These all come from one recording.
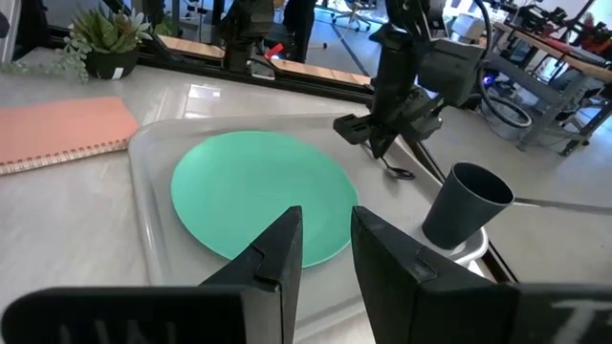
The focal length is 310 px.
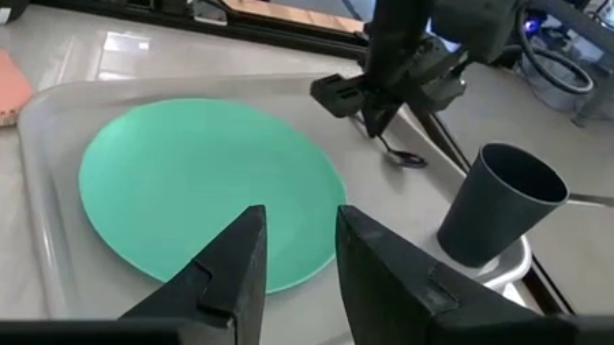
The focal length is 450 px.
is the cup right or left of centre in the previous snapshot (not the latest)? Right.
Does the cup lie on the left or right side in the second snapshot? Right.
